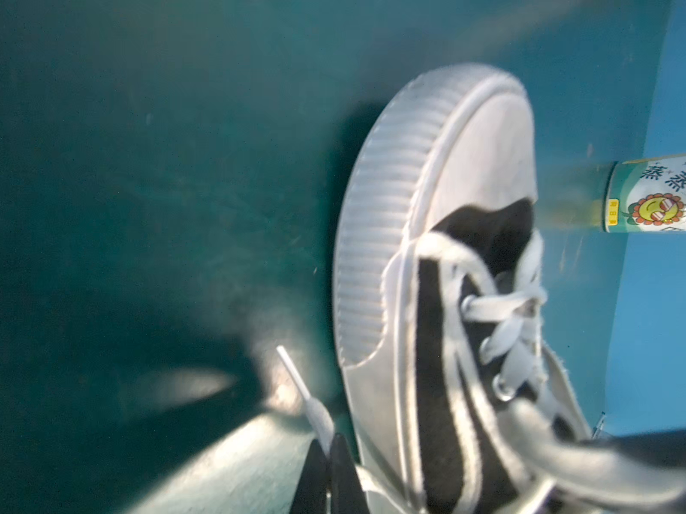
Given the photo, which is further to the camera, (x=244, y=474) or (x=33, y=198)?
(x=244, y=474)

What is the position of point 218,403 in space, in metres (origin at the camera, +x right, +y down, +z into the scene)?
(-0.040, 0.044, 0.088)

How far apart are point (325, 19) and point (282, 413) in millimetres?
129

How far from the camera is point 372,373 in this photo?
9.3 cm

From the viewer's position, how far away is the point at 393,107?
0.102m

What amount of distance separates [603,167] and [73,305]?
456 millimetres

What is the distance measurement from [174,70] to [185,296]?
0.055 metres

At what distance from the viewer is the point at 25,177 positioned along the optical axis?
5.7cm

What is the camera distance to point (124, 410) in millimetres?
72

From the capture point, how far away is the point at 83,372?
0.215 ft

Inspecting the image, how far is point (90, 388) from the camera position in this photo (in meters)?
0.067

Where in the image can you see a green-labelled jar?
(670, 198)

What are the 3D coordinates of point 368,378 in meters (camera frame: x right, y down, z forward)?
(0.008, 0.038, 0.094)

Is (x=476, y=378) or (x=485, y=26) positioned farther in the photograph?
(x=485, y=26)

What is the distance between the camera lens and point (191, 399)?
0.271 ft

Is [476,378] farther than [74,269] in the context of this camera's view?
Yes

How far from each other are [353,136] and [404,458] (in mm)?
108

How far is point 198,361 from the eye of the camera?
0.083 m
